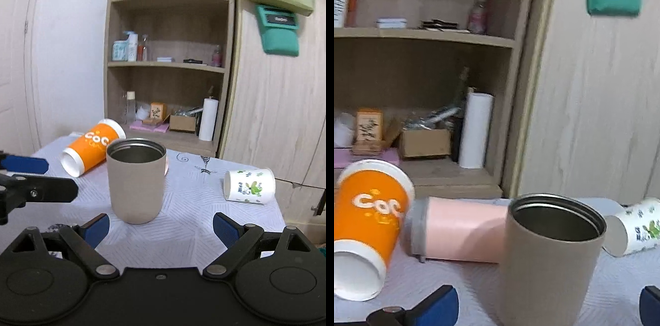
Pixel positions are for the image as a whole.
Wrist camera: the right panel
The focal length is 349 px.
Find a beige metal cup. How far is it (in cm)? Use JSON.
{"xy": [549, 267], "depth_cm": 24.4}
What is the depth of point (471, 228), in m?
0.343
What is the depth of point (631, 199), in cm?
95.8
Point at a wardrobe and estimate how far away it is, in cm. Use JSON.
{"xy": [634, 85], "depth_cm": 78.2}
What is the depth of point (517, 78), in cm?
72.6
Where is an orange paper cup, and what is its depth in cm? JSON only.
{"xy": [365, 234], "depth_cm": 27.0}
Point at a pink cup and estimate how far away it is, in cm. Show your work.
Location: (461, 227)
Edges: (453, 261), (455, 199)
Apparent size = sqrt((455 - 453)^2 + (261 - 199)^2) = 62 px
Physical size: about 6.5 cm
Depth = focal length * physical size / apparent size = 349 * 6.5 / 62 = 36.6 cm
